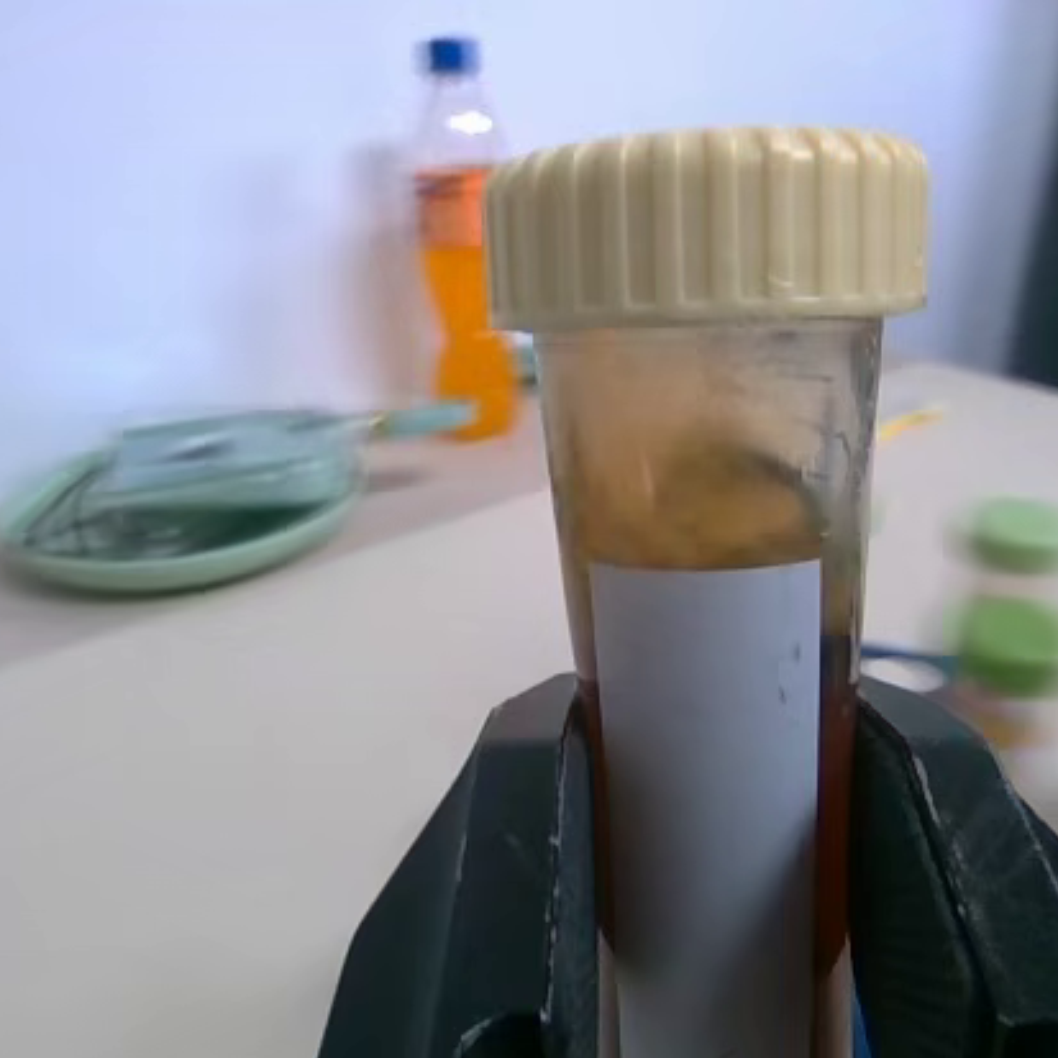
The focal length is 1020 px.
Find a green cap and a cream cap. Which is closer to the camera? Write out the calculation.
Green cap: pixel (1020, 646), depth ≈ 24.8 cm
Cream cap: pixel (708, 224), depth ≈ 6.6 cm
Comparison: 6.6 < 24.8
Closer to the camera: cream cap
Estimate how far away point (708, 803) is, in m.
0.079
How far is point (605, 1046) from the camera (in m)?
0.094
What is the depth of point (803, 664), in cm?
7.7
